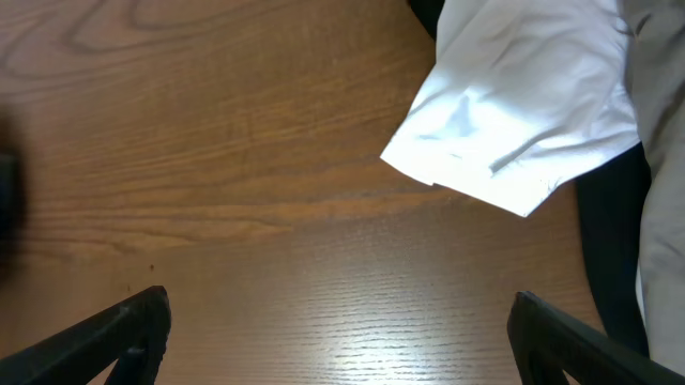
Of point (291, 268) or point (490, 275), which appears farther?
point (291, 268)

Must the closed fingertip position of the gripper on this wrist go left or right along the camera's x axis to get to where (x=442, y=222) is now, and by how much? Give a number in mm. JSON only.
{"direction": "right", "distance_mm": 79}

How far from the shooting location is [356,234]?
0.28 metres

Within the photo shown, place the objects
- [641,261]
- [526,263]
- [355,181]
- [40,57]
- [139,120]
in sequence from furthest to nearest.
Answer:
[40,57] > [139,120] > [355,181] > [526,263] > [641,261]

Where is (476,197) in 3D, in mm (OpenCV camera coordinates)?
(102, 5, 257)

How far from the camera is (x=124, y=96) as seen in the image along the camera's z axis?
0.36m

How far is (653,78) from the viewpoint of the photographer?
0.20 meters

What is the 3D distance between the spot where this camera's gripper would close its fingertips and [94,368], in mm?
55

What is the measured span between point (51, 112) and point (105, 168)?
10.7 cm

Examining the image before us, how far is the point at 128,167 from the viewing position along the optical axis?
35.9cm

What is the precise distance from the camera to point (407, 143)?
0.26 meters

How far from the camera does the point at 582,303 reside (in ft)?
0.77

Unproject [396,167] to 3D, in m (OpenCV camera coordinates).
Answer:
(0.044, -0.018, 0.269)

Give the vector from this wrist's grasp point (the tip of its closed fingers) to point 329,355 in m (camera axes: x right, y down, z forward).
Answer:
(-0.008, 0.103, 0.194)

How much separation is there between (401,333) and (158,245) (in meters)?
0.25

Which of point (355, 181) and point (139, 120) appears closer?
point (355, 181)

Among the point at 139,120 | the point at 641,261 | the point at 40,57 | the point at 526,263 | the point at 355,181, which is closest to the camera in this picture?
the point at 641,261

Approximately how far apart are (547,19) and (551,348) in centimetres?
23.7

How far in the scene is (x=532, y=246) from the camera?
0.24m

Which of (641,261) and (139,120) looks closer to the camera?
(641,261)

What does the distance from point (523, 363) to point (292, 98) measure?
264 millimetres

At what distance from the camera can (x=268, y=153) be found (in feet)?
1.02

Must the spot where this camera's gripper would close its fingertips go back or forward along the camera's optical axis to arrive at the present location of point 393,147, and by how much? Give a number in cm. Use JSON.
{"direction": "forward", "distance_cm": 16.7}

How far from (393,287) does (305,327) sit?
8.5 centimetres

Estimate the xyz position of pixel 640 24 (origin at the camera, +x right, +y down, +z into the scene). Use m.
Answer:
(0.178, -0.099, 0.203)

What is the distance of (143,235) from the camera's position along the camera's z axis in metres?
0.35

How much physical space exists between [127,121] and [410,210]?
304 millimetres
